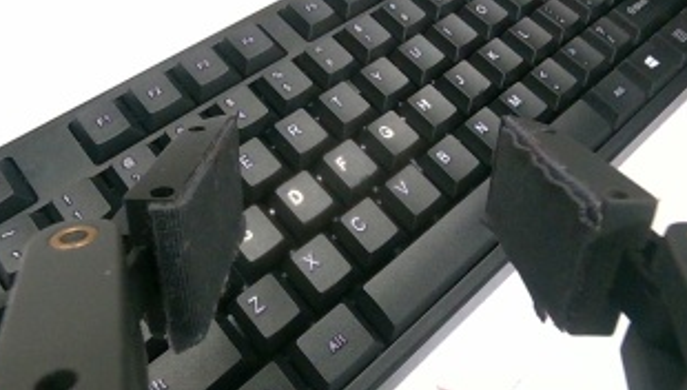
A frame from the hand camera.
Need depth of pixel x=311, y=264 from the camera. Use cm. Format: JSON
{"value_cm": 13.6}

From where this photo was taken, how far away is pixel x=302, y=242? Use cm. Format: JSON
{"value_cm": 14.3}

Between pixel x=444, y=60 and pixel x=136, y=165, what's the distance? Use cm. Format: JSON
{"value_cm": 11.2}

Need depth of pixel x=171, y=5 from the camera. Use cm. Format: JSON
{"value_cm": 20.5}

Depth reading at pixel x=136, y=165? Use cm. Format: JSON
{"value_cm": 14.4}

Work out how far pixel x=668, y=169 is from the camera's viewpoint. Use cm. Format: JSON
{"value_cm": 18.9}

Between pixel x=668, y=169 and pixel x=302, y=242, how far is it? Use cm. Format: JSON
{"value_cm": 14.8}

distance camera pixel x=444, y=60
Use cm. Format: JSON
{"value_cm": 17.6}

